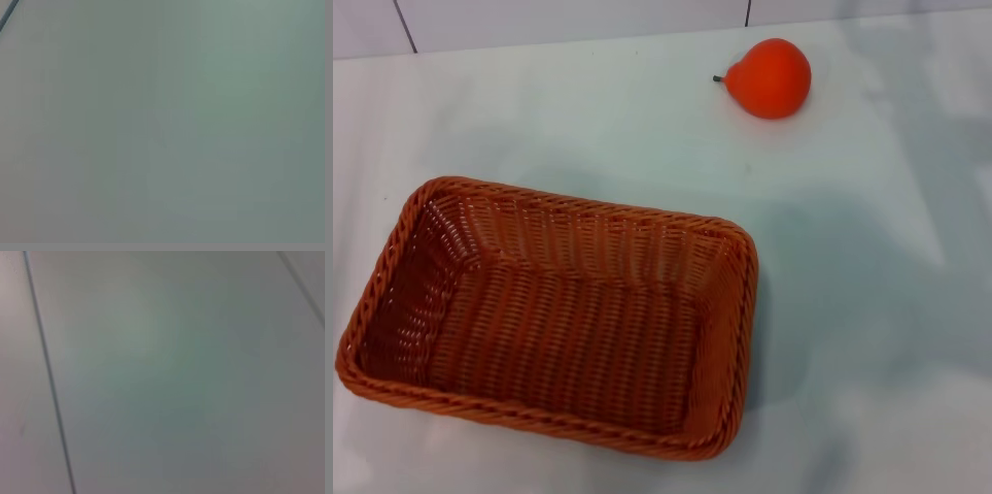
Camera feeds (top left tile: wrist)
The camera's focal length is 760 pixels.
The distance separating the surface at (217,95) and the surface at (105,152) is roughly 0.10 meters.
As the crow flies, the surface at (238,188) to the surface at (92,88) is 0.13 meters.
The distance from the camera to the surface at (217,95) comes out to 0.58 meters.
